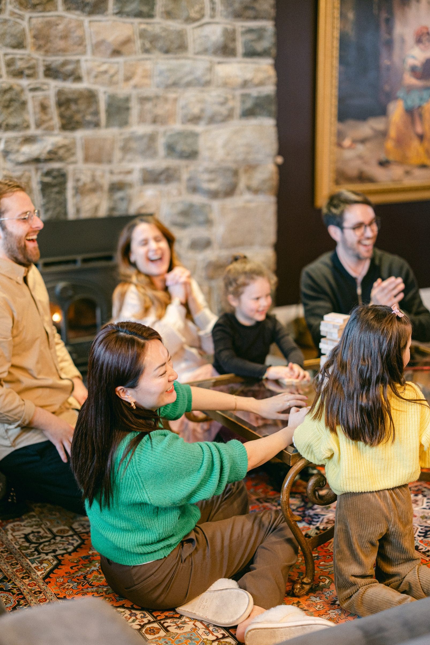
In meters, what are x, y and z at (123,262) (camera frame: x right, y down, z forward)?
(-0.43, -0.28, 3.15)

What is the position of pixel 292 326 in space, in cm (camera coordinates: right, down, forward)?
(49, 2, 426)

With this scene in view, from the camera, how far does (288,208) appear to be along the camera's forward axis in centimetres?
468

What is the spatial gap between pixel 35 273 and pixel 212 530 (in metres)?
1.31

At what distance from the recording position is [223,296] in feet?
9.29

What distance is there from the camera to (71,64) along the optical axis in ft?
12.1

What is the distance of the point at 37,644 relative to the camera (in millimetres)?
1088

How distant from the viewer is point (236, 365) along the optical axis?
8.77ft

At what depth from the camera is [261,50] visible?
4018 mm

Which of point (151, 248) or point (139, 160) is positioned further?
point (139, 160)

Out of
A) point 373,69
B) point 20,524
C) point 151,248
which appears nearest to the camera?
point 20,524

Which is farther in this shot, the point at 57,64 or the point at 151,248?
the point at 57,64

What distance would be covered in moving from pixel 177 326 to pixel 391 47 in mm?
2789

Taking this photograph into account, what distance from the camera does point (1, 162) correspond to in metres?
3.64

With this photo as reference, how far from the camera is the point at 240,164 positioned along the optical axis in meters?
4.14

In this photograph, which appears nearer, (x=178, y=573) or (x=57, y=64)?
(x=178, y=573)

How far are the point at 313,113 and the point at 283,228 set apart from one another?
79cm

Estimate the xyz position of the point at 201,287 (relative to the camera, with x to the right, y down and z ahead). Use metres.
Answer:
(-0.09, -0.22, 4.26)

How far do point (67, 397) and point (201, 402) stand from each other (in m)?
0.67

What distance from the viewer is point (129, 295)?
304 cm

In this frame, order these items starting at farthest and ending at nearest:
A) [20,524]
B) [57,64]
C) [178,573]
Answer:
[57,64] > [20,524] > [178,573]

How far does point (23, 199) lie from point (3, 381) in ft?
2.27

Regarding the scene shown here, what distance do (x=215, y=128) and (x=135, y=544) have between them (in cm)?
282
